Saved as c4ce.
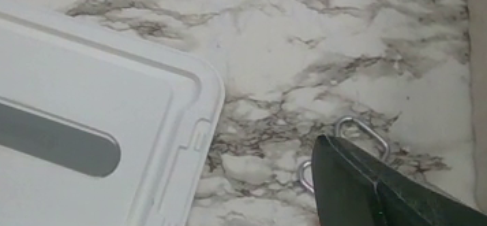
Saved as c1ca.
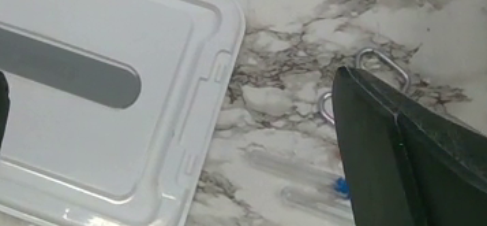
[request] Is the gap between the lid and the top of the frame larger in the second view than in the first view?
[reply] No.
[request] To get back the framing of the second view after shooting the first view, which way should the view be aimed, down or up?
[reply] Down.
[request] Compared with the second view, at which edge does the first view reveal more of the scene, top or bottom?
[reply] Top.
